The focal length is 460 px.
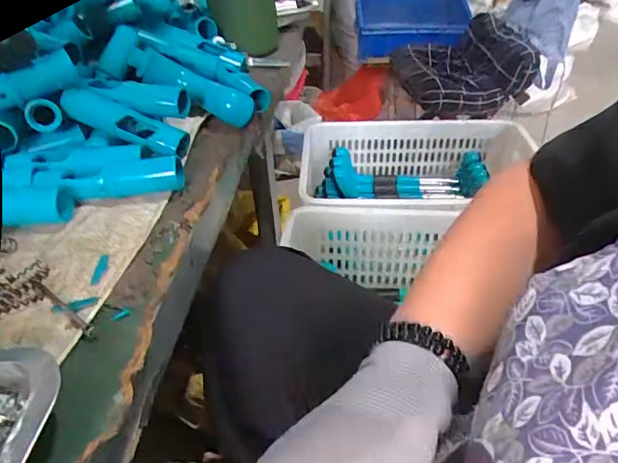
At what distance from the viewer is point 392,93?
5.983ft

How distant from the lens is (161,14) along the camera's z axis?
0.578m

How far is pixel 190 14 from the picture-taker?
2.161 feet

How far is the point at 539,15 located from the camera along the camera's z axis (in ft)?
3.796

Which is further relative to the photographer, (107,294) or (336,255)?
(336,255)

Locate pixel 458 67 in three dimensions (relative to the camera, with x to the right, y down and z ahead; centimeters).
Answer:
(42.8, -47.0, 132.3)

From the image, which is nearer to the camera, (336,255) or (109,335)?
(109,335)

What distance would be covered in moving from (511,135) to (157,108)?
101.0 centimetres

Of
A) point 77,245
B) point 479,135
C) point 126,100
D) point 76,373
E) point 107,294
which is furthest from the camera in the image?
point 479,135

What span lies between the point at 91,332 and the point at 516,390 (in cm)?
24.2

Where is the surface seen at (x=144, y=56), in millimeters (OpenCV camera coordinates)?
(-177, -189, 499)

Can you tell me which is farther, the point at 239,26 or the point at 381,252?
the point at 381,252

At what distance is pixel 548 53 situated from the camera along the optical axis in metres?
1.158

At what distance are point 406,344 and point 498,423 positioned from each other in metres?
0.078

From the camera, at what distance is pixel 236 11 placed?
2.225 ft

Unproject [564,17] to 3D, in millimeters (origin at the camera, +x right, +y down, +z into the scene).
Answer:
(625, -524, 1131)

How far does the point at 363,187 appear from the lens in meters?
1.196

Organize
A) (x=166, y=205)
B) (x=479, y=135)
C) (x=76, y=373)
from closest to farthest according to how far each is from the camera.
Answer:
(x=76, y=373) → (x=166, y=205) → (x=479, y=135)

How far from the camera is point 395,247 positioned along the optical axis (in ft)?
3.018

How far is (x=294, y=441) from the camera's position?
0.723ft

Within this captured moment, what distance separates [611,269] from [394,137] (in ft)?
3.389

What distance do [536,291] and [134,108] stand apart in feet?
1.267

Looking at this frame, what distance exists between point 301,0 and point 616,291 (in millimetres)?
812
